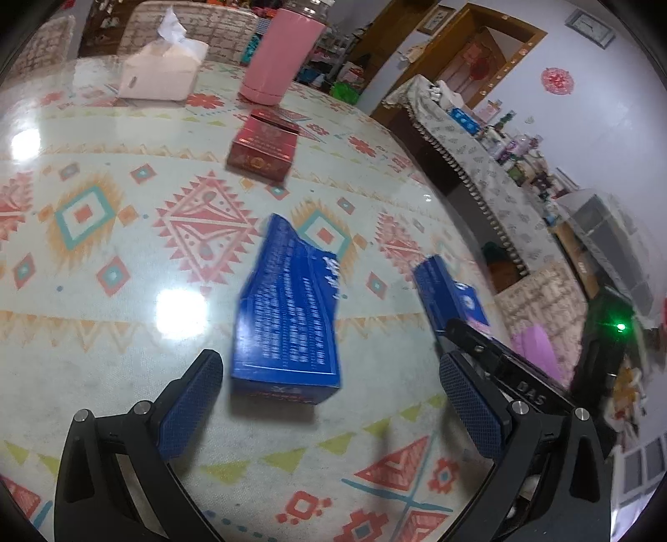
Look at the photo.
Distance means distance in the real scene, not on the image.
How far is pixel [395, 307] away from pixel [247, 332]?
approx. 13.4 centimeters

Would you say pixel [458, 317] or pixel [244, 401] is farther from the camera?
pixel [458, 317]

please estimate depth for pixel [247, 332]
approx. 9.9 centimeters

